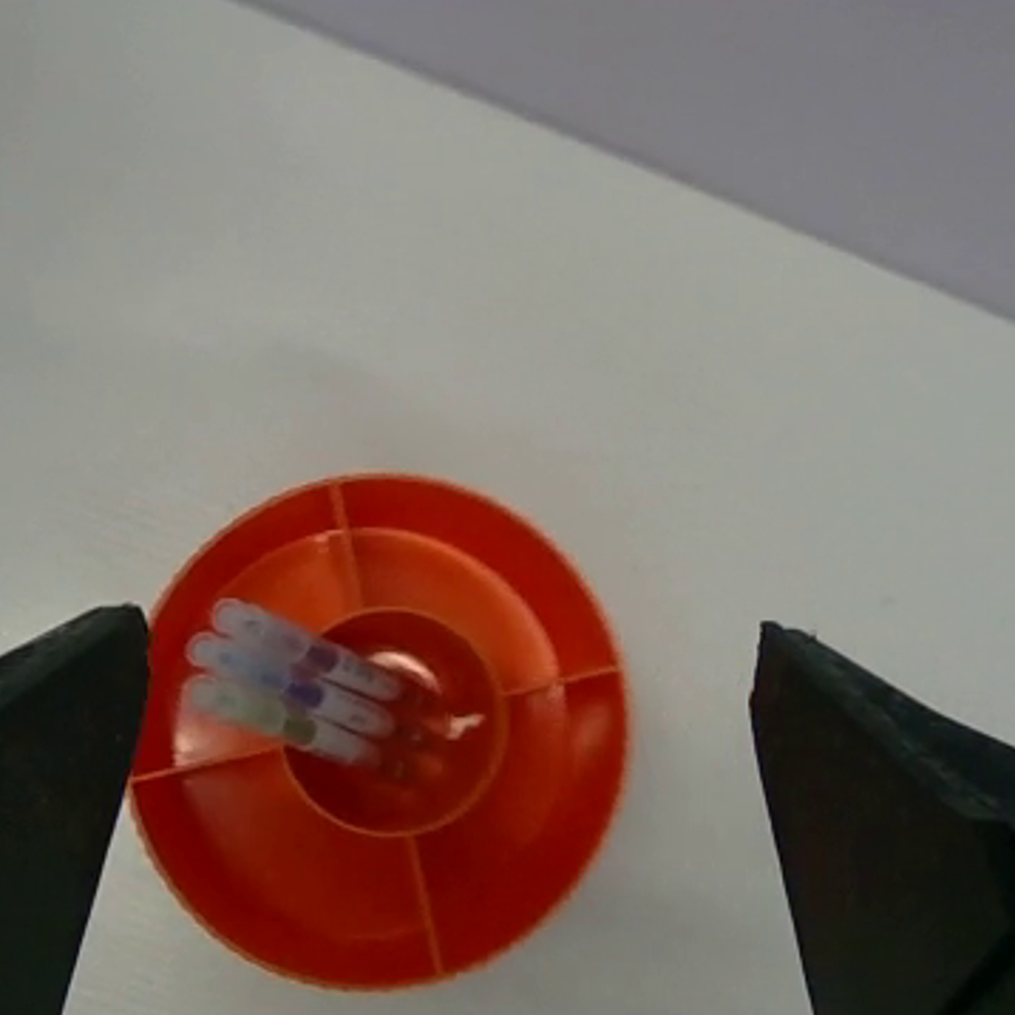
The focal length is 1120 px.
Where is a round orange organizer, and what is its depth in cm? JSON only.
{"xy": [352, 877], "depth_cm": 34.1}
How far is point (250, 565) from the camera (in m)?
0.340
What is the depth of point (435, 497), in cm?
34.4
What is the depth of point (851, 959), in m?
0.108
